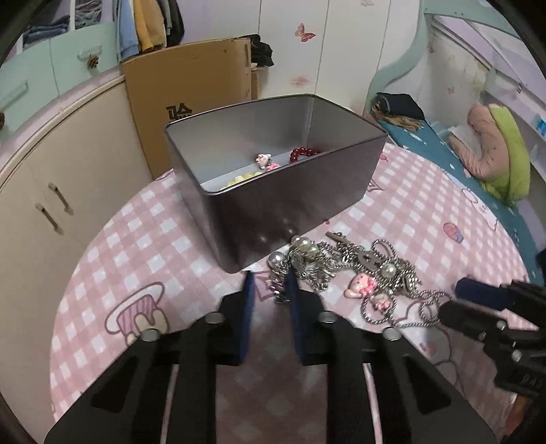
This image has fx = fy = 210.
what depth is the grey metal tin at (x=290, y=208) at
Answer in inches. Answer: 5 in.
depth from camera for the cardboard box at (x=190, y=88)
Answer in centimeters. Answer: 57 cm.
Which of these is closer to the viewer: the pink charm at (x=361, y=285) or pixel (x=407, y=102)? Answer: The pink charm at (x=361, y=285).
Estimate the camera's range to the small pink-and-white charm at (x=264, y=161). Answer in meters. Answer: 0.19 m.
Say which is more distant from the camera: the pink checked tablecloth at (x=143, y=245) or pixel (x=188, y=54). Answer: Pixel (x=188, y=54).
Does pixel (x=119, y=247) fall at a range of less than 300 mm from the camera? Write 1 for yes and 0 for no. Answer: 1
